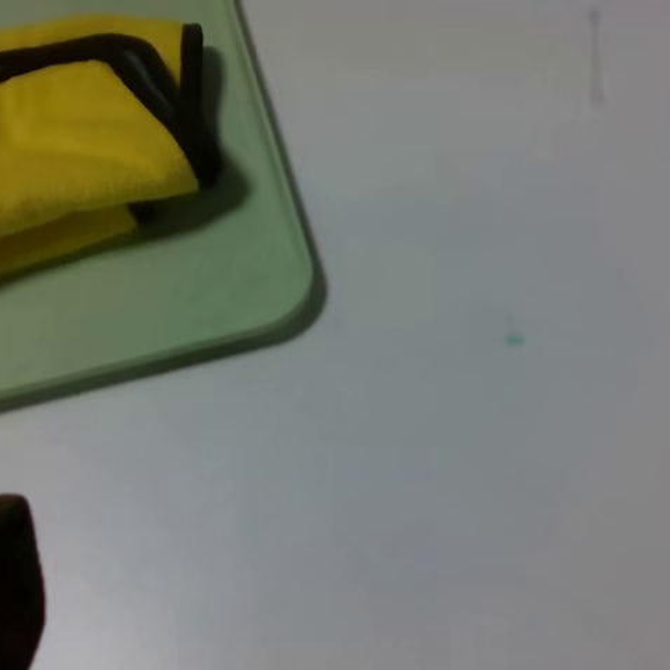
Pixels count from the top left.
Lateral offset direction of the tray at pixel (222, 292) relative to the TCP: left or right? Going by the photo, left.
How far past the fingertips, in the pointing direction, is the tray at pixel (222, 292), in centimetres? The tray at pixel (222, 292): 22.6 centimetres.
